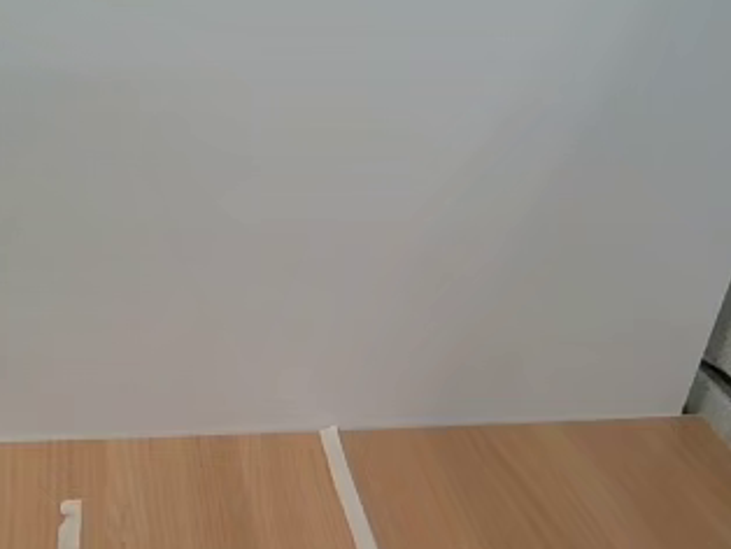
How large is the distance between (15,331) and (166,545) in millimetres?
152

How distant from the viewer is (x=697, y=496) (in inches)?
22.80

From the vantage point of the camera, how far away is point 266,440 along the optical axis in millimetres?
574

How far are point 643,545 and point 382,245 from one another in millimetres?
231

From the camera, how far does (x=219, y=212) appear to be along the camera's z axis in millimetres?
501

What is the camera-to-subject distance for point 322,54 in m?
0.47

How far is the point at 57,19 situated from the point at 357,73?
15.3 cm

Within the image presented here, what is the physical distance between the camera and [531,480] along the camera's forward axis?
572mm

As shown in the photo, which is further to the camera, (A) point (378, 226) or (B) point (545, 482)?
(B) point (545, 482)

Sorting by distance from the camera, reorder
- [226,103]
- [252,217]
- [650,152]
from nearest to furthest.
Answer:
1. [226,103]
2. [252,217]
3. [650,152]

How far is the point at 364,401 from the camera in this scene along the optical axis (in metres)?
0.59

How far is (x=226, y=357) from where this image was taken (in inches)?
21.54

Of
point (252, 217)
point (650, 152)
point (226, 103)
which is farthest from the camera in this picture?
point (650, 152)

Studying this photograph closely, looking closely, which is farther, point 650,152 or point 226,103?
point 650,152

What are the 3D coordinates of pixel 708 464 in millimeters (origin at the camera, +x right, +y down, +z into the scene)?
(226, 126, 612)

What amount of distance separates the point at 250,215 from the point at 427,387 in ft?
0.57

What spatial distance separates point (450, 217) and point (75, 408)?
254 mm

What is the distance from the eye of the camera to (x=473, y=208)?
539mm

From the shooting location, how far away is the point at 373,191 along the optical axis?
20.39 inches

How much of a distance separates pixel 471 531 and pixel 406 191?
0.20m

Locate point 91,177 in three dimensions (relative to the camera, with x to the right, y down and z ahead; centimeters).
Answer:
(-14.5, -5.1, 47.3)

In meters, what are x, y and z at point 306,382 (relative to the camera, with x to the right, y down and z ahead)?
(-0.038, 0.069, 0.569)

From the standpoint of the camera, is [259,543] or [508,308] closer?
[259,543]
